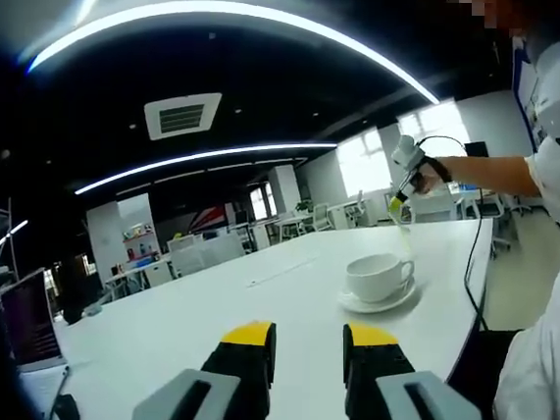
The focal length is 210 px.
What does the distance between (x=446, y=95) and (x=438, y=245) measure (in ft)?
15.27

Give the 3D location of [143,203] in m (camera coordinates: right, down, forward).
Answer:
(-2.898, -0.200, 3.701)

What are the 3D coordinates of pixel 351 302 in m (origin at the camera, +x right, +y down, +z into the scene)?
(0.127, 0.167, 0.331)

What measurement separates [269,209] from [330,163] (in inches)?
84.50

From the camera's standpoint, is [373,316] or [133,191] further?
[133,191]

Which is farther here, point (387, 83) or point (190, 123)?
point (387, 83)

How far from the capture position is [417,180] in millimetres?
437

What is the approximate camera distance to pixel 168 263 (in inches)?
109.31

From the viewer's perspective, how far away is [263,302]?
1.486ft

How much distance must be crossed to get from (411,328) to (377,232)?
0.70 meters

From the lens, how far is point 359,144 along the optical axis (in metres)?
5.08

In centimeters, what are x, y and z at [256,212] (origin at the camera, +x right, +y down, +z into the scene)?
(-63.3, 6.3, 555.7)

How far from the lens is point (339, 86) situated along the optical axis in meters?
2.89

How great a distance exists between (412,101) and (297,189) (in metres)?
3.79

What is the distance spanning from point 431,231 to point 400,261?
452 mm

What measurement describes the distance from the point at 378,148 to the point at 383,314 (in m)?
5.27

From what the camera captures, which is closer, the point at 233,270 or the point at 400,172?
the point at 233,270

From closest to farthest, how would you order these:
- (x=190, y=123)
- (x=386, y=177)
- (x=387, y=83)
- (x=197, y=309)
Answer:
(x=197, y=309)
(x=190, y=123)
(x=387, y=83)
(x=386, y=177)

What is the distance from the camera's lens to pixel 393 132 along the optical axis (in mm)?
4208

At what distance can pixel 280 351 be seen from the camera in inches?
9.89

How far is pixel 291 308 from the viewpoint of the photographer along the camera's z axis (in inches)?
15.32

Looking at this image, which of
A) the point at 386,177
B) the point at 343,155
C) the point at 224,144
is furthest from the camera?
the point at 343,155

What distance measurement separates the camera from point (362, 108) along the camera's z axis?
3703 mm
